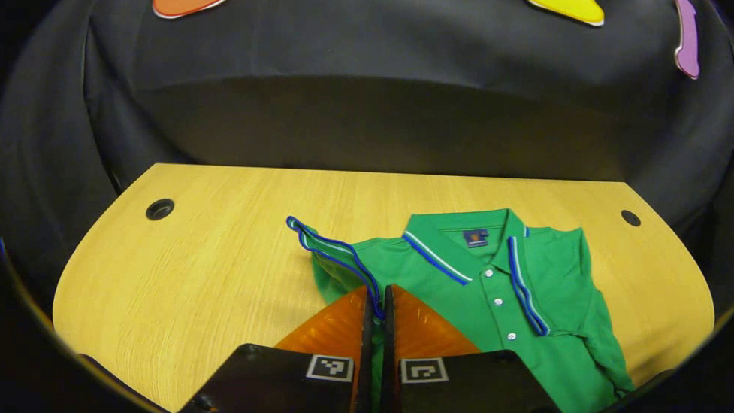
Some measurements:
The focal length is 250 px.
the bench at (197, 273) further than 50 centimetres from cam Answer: No.
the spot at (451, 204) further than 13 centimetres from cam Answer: Yes.
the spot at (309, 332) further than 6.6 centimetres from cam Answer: Yes.
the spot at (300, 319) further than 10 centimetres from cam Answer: Yes.
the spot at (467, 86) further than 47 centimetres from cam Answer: No.
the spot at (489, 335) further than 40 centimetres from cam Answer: No.
